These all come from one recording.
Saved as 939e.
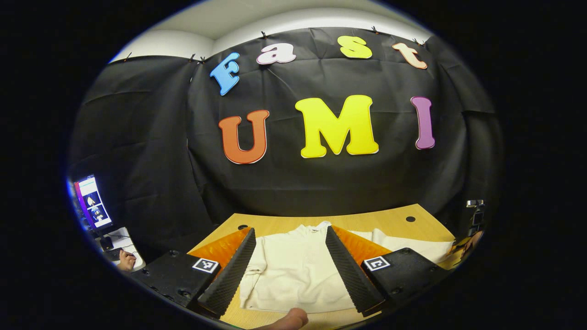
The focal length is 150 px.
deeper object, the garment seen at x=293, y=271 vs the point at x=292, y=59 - The point at x=292, y=59.
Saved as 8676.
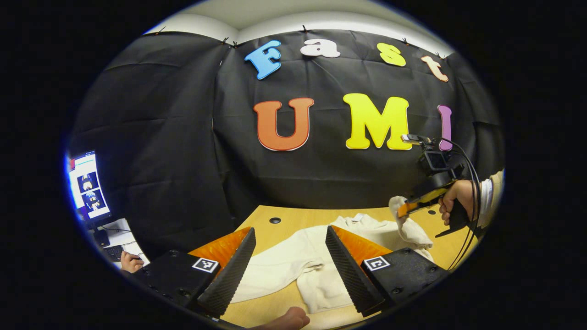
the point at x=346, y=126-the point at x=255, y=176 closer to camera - The point at x=346, y=126.
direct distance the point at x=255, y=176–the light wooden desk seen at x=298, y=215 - 32.1 cm.
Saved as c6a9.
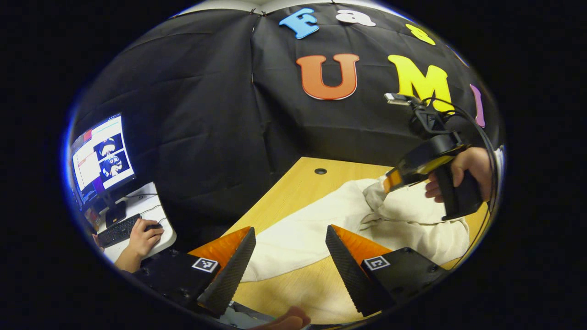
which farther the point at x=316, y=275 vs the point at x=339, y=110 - The point at x=339, y=110.
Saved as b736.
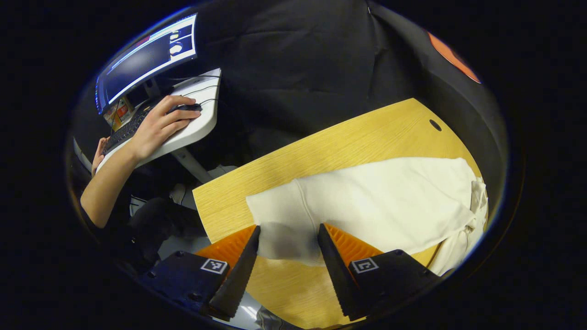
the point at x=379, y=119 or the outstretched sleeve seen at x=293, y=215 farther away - The point at x=379, y=119.
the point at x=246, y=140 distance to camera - 88.5 cm.
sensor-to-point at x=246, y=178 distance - 18.4 cm.
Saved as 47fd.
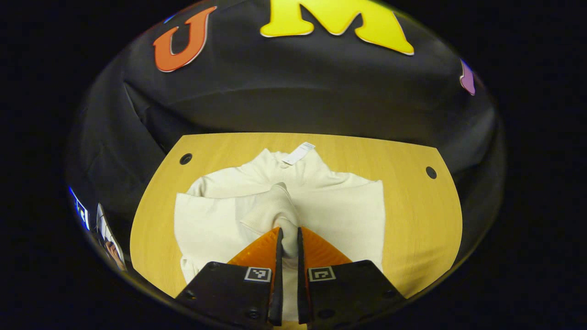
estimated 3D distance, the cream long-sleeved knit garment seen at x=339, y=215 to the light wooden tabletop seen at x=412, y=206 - 22.6 cm.
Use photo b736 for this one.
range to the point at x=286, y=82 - 55.8 cm.
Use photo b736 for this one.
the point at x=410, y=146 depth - 21.6 cm.
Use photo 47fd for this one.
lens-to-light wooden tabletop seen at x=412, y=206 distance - 28.3 cm.
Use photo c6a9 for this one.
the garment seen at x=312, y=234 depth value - 30.2 cm.
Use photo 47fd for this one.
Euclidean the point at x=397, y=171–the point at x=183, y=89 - 75.0 cm.
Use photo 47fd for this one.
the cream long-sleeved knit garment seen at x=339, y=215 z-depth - 27.9 cm.
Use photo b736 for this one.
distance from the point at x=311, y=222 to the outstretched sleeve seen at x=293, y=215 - 2.0 cm.
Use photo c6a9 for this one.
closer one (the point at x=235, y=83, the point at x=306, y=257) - The point at x=306, y=257.
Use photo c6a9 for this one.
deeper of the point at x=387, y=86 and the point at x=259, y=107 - The point at x=259, y=107.
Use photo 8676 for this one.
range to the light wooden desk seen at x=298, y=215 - 66.4 cm.
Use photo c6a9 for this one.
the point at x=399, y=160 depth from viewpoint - 56.5 cm.
